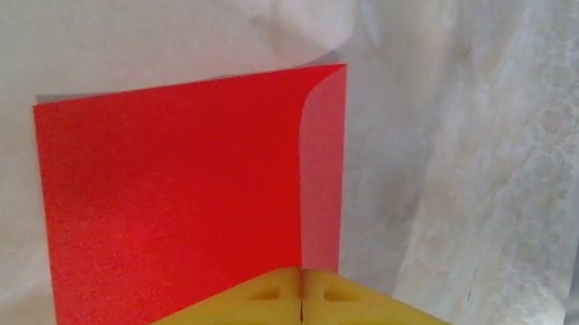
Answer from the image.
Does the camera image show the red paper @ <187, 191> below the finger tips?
no
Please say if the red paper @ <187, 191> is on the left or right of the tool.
left
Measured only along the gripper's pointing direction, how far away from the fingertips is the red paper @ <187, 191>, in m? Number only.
0.023
